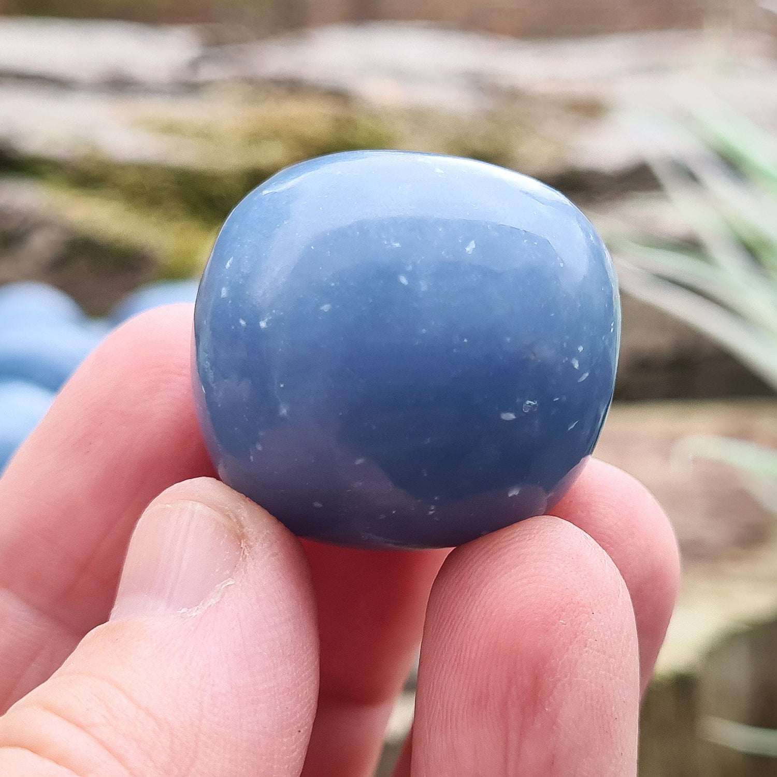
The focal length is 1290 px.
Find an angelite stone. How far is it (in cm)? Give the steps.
Position in the image: (405, 347)
Opposite edges: (197, 372), (617, 322)
Apparent size = √((617 − 197)² + (372 − 322)²) = 423 px
True size ≈ 3.2 cm
Depth = focal length × true size / apparent size = 1290 × 3.2 / 423 = 9.8 cm
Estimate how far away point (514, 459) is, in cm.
9.8
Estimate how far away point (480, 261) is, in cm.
9.6
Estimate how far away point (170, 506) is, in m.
0.10
